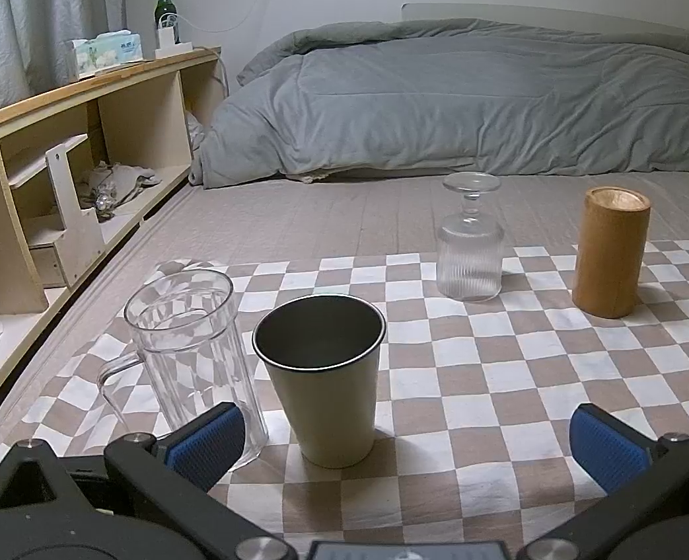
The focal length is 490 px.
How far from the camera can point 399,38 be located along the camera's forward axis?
49.83 inches

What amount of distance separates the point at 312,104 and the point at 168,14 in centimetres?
61.9

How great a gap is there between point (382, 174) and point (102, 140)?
757 mm

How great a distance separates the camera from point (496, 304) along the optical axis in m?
0.49

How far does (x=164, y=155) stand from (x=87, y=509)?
125.5 cm

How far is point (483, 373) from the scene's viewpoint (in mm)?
402

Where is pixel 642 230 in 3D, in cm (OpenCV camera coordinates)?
(27.8, -4.9, 40.2)

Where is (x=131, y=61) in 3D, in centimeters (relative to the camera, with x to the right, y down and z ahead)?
(-51.2, -50.6, 99.9)

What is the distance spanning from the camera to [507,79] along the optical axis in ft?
3.65

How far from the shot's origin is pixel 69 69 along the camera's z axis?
3.139ft

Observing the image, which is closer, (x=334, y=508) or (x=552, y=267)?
(x=334, y=508)

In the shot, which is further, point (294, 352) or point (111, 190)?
point (111, 190)

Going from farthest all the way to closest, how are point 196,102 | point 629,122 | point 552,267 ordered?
point 196,102, point 629,122, point 552,267

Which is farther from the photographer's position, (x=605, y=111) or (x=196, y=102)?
(x=196, y=102)

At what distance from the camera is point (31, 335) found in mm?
568

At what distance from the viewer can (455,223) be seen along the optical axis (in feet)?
1.62

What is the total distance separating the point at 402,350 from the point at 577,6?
1387mm

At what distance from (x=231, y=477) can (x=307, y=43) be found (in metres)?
1.22

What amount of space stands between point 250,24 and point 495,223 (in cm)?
119.9

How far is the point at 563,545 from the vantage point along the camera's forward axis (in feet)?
0.19

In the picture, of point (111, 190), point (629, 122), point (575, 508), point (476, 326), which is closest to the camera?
point (575, 508)

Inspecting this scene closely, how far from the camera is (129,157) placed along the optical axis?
1202mm

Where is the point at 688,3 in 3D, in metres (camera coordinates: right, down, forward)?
(1.119, -0.956, 1.164)
